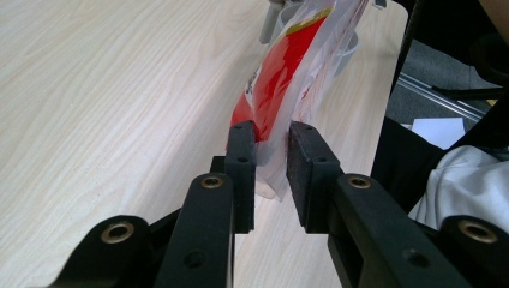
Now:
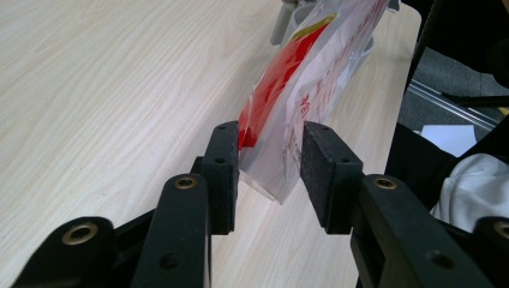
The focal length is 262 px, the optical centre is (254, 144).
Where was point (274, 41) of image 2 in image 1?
[263, 40]
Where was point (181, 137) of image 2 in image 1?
[174, 136]
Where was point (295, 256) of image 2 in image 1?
[287, 249]
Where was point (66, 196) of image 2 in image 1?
[61, 197]
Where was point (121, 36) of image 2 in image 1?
[111, 37]
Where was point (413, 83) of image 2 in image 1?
[403, 77]
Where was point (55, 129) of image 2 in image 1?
[48, 131]
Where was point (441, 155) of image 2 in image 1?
[428, 148]
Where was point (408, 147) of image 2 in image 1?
[397, 140]
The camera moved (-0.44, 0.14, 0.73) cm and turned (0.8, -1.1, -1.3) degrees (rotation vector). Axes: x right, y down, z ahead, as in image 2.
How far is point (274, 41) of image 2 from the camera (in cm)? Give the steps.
Match in image 1: (263, 40)
Lens distortion: small
Without the rotation = (263, 40) rotated by (-0.8, 1.1, 1.3) degrees = (270, 44)
Disparity in x = 270 - 274 = -4 px, too small to triangulate
Estimated depth ≈ 33.0 cm
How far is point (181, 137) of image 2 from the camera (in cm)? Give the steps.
Match in image 1: (174, 136)
Lens distortion: small
Without the rotation = (174, 136) rotated by (-0.8, 1.1, 1.3) degrees = (180, 138)
Disparity in x = 180 - 181 = -1 px, too small to triangulate
Estimated depth ≈ 28.6 cm
